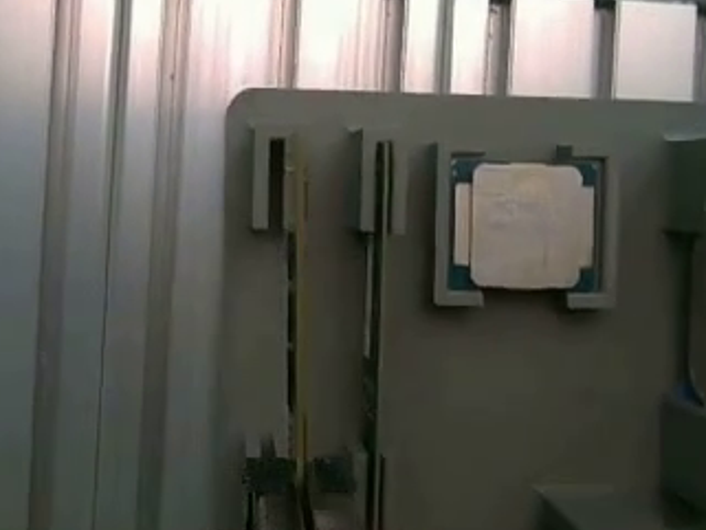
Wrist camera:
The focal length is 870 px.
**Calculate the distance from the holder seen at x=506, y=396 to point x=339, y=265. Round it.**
Approx. 0.08 m

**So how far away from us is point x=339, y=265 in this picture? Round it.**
Approx. 0.32 m

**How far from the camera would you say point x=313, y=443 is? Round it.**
Approx. 0.32 m

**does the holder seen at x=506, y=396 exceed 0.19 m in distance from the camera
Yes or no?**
Yes

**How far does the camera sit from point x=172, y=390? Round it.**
Approx. 0.31 m

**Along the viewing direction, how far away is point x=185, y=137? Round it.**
Approx. 0.31 m

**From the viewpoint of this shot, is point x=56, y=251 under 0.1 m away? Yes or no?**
No

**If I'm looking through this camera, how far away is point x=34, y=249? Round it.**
Approx. 0.30 m

